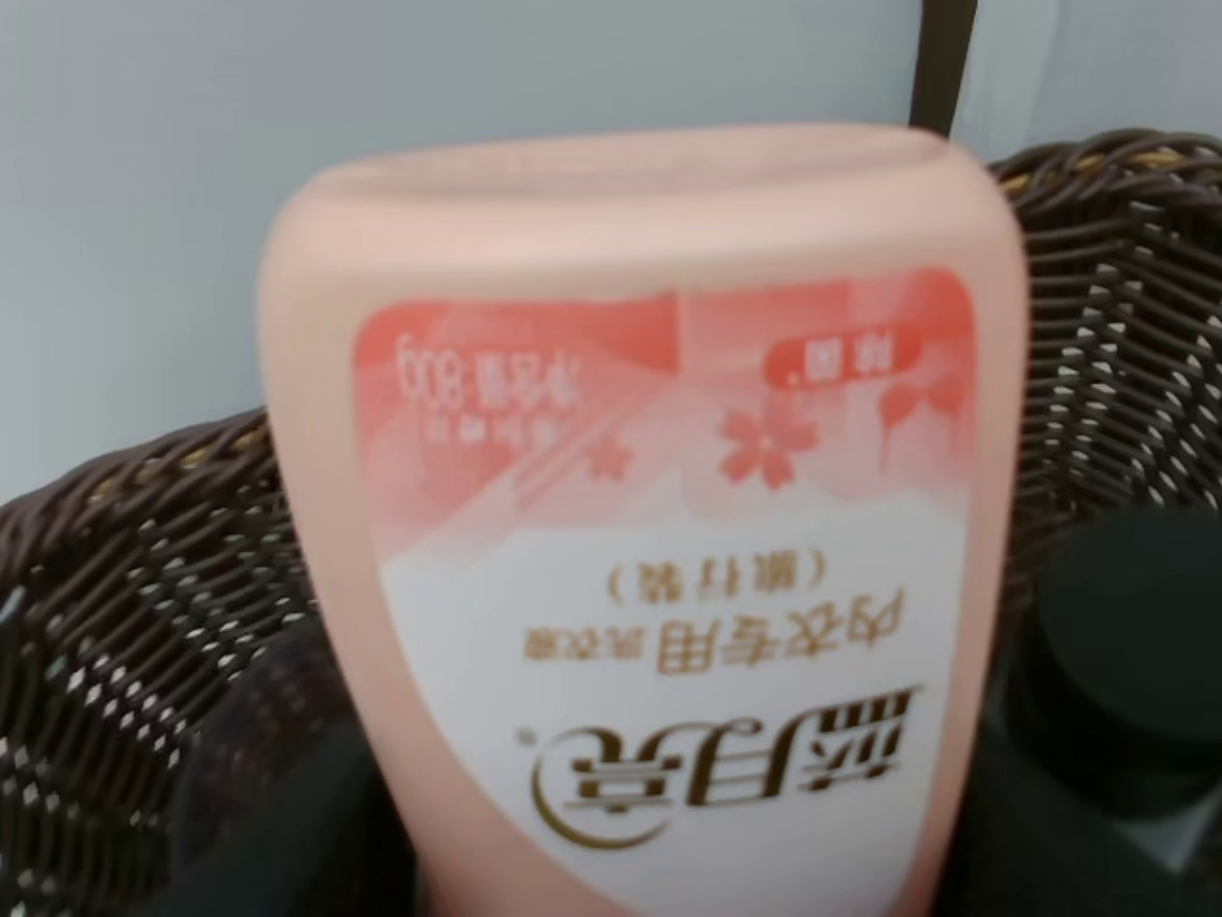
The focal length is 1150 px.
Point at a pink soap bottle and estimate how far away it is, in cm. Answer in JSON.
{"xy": [650, 518], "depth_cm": 7.4}
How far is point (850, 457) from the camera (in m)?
0.07
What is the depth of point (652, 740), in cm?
8.3
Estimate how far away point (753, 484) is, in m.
0.07
